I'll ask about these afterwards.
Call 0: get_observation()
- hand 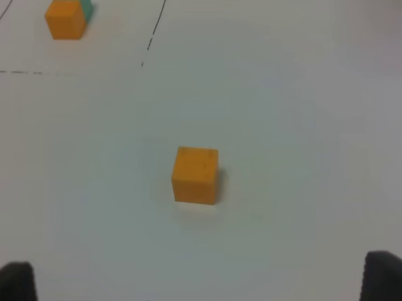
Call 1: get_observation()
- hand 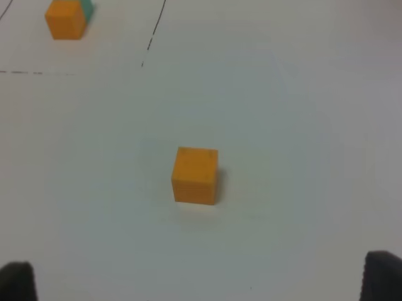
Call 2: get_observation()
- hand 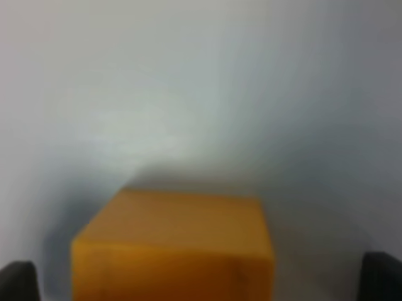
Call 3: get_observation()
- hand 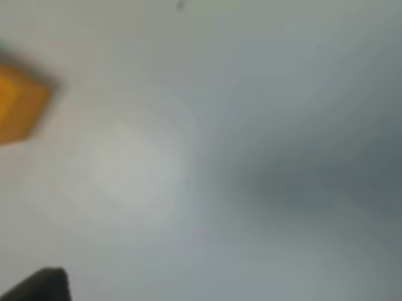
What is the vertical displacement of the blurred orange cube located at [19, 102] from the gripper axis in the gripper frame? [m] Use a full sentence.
The up/down offset of the blurred orange cube located at [19, 102] from the tool axis, in the tool frame, is 0.013 m up.
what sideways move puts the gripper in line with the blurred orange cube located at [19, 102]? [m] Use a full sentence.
The horizontal offset in the image from the tool tip to the blurred orange cube located at [19, 102] is 0.126 m left.
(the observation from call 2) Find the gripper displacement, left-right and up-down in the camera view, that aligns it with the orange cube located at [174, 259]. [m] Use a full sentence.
To aim the arm at the orange cube located at [174, 259], jog it 0.006 m left and 0.024 m up.
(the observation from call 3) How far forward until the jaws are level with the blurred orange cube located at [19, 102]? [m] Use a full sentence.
Projected onto the approach axis, the distance from the fingertips to the blurred orange cube located at [19, 102] comes to 0.151 m.
